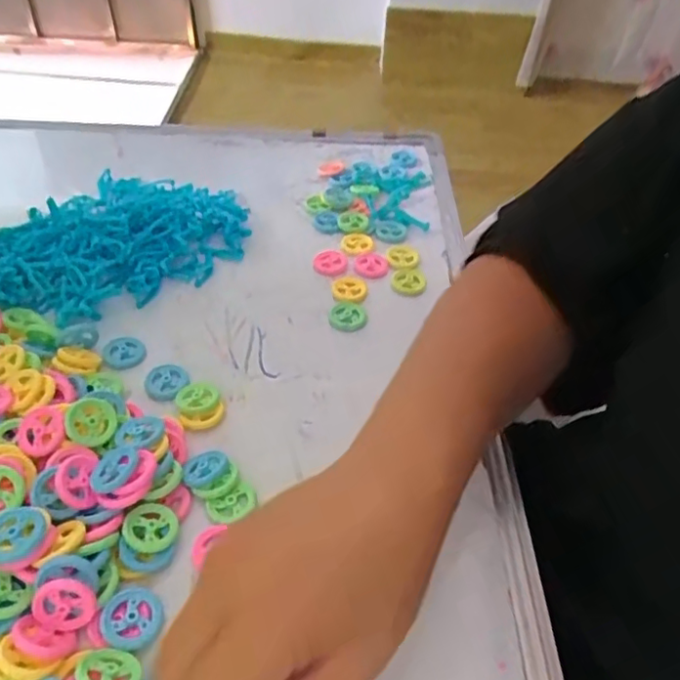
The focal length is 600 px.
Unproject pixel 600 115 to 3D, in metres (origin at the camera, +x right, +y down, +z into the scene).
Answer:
(0.917, -0.790, 2.110)

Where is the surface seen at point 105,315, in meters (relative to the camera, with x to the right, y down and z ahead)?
(-0.183, -0.019, 0.467)

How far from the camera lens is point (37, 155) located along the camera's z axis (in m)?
0.737

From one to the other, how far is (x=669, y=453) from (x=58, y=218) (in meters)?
0.491

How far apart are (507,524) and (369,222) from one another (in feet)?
1.082

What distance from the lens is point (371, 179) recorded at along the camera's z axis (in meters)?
0.634

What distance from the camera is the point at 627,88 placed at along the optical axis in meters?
2.127

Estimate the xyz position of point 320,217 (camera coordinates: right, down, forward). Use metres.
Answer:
(-0.019, -0.120, 0.587)

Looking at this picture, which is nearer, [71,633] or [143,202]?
[71,633]

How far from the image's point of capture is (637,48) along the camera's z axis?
2079mm

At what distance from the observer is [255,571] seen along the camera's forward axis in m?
0.213

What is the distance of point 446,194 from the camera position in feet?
2.034

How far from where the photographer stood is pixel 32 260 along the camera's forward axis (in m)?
0.478

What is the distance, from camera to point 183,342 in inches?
18.43

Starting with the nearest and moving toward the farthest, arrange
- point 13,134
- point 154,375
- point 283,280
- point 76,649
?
point 76,649 → point 154,375 → point 283,280 → point 13,134

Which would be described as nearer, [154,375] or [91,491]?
[91,491]

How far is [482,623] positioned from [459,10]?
2.006 metres

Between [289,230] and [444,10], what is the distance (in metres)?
1.674

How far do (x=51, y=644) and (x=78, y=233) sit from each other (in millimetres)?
326

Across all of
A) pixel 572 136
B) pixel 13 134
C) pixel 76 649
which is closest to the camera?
pixel 76 649

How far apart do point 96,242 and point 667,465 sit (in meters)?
0.435

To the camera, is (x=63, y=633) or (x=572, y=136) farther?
(x=572, y=136)

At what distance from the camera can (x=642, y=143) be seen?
1.028 feet
